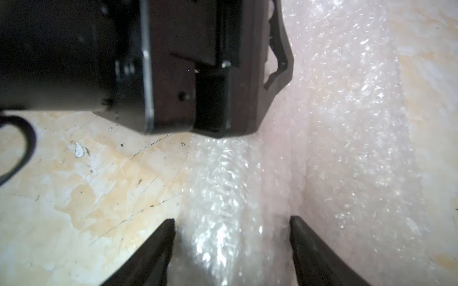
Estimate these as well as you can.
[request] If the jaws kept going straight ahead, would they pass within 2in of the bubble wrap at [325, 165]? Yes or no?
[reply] No
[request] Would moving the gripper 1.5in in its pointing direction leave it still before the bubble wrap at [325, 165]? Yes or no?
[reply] Yes
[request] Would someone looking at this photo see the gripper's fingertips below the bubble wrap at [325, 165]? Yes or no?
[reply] Yes
